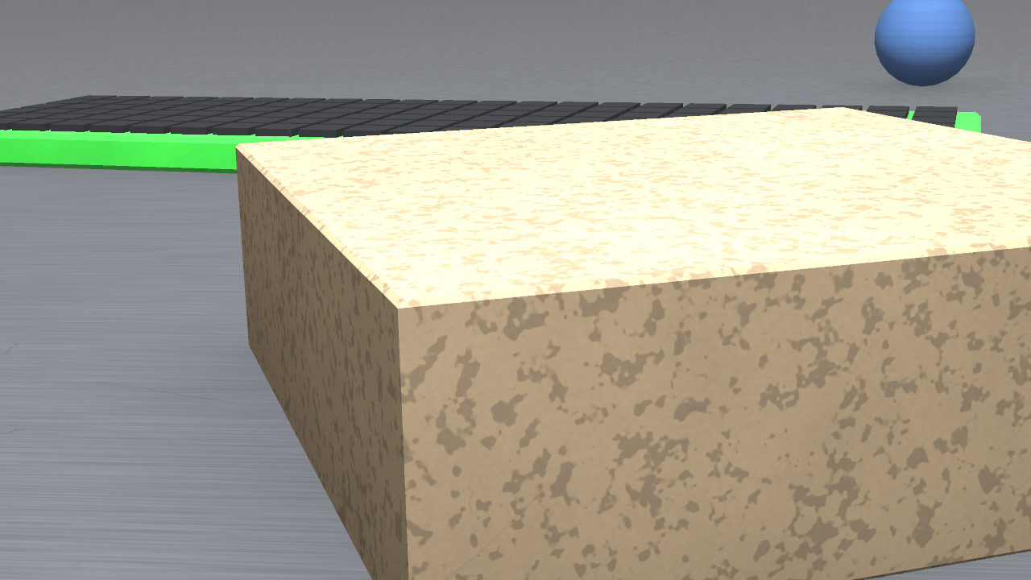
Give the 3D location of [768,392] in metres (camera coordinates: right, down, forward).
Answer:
(0.032, 0.013, 0.178)

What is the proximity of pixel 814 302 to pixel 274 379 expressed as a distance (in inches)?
5.01

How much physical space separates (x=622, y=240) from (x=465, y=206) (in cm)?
3.6

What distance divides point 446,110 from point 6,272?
255 mm

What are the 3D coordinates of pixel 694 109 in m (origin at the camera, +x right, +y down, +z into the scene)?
(0.075, -0.075, 0.588)

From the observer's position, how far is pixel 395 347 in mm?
164

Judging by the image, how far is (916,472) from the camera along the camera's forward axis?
188 mm

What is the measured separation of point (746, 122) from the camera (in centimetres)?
31.4

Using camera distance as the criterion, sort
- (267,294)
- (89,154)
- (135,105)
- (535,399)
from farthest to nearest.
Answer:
(135,105) → (89,154) → (267,294) → (535,399)

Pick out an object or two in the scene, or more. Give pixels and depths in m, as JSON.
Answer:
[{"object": "ball", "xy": [925, 40], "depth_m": 0.799}]

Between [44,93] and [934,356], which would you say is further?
[44,93]

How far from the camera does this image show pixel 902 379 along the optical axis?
0.18 meters

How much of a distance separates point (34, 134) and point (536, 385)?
46.4cm

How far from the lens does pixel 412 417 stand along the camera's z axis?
0.538 feet

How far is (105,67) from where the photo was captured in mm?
1108

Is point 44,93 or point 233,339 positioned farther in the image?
point 44,93

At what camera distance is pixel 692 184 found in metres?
0.23

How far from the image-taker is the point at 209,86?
36.46 inches
